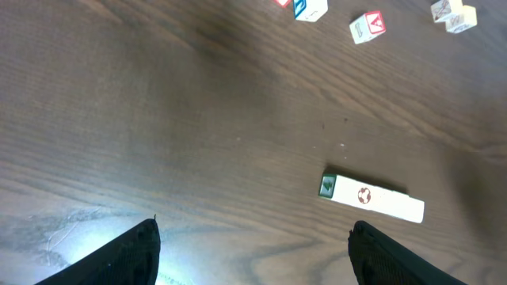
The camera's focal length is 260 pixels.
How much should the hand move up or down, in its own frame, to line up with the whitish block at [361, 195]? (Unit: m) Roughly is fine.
down by 0.12 metres
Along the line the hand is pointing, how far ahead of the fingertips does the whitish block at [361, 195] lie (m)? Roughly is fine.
0.18 metres
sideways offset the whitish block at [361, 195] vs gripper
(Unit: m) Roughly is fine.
right by 0.13 metres
